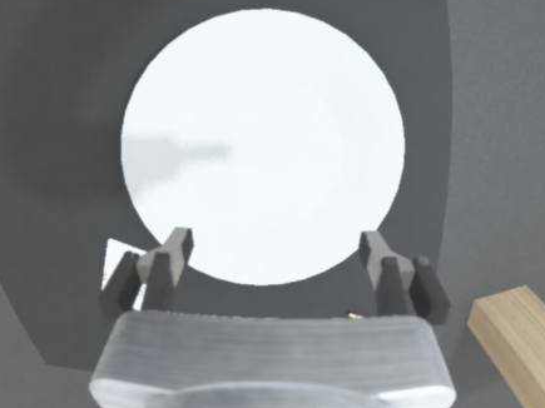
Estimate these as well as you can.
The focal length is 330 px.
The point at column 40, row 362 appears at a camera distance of one hundred forty-seven centimetres.
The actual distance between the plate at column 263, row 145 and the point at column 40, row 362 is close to two hundred ten centimetres.
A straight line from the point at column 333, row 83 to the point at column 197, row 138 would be thirteen centimetres long.
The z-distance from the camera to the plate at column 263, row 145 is twenty-nine centimetres.
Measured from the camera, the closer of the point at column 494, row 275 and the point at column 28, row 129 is the point at column 28, row 129.
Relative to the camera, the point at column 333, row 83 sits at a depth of twenty-seven centimetres.
